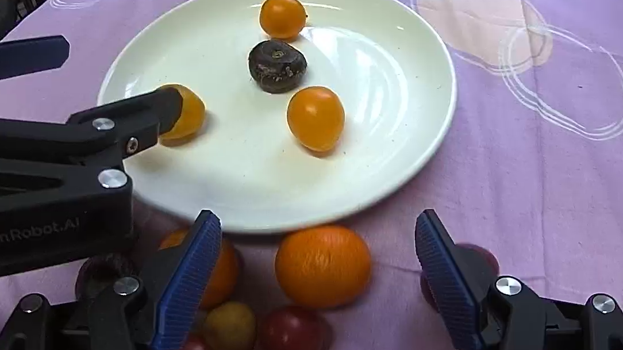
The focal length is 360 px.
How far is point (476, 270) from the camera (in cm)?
8.1
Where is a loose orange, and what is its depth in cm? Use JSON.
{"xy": [323, 265], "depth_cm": 14.5}
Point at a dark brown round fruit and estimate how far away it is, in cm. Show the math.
Location: (277, 65)
Edge pixels: (261, 89), (289, 45)
Apparent size = √((289 - 261)² + (89 - 45)²) = 52 px
Physical size ≈ 3.9 cm
Distance from the camera = focal length × physical size / apparent size = 360 × 3.9 / 52 = 27.0 cm
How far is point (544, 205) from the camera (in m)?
0.193
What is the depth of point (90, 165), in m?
0.078
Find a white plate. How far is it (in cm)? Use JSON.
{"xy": [392, 56], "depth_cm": 27.6}
